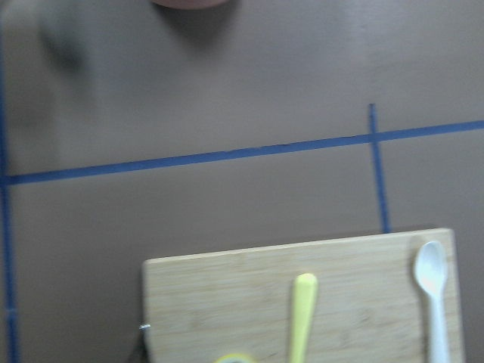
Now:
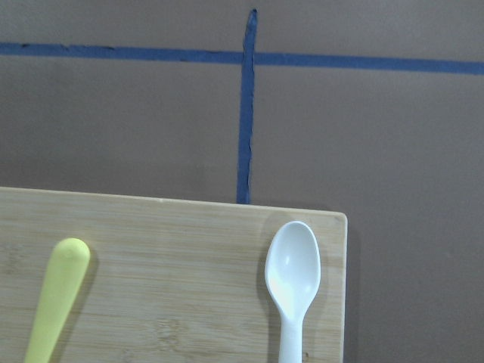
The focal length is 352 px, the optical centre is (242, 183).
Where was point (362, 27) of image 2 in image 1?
[439, 106]
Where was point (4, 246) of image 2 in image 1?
[260, 285]
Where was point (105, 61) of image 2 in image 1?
[283, 154]
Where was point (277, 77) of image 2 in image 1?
[392, 147]
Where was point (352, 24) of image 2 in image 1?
[433, 105]
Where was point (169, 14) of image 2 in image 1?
[317, 115]
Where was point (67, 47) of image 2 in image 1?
[256, 148]
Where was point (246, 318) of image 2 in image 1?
[407, 299]
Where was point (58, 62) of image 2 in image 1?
[252, 159]
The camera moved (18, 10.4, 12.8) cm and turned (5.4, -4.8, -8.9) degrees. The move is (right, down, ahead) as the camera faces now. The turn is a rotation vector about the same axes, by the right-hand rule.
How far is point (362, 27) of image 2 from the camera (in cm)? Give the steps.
In image 1: (439, 106)
Lens distortion: small
With the camera's turn undone = (439, 106) rotated by (-5.4, 4.8, 8.9) degrees = (484, 172)
Disparity in y = 172 − 27 = 145 px
Pixels from centre = 172 − 183 = -11 px
Depth = (focal length × move down − pixels from centre × move ahead) / disparity = (352 × 10.4 − (-11) × 12.8) / 145 = (3660.8 − (-140.8)) / 145 = 3801.6 / 145 = 26.2 cm
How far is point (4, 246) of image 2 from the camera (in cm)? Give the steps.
In image 1: (260, 285)
Lens distortion: small
With the camera's turn undone = (260, 285) rotated by (-5.4, 4.8, 8.9) degrees = (271, 327)
Disparity in x = 271 − 4 = 267 px
Pixels from centre = 271 − 242 = 29 px
Depth = (focal length × move right − pixels from centre × move ahead) / disparity = (352 × 18 − 29 × 12.8) / 267 = (6336 − 371.2) / 267 = 5964.8 / 267 = 22.3 cm
